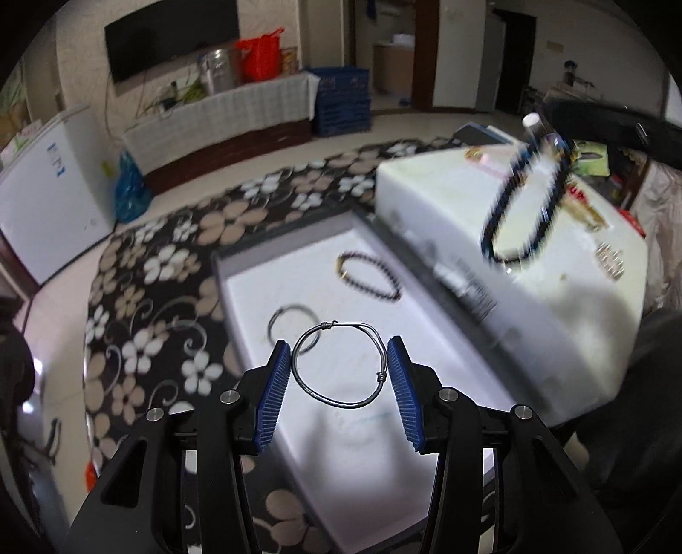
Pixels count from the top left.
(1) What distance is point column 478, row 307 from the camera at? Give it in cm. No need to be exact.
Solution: 19
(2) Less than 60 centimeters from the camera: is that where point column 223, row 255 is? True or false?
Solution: True.
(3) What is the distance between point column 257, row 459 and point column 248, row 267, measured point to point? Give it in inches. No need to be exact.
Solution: 8
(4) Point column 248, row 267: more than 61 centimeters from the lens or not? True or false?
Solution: False.
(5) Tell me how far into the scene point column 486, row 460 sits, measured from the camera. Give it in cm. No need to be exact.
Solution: 15
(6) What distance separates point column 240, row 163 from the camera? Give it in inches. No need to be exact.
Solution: 56
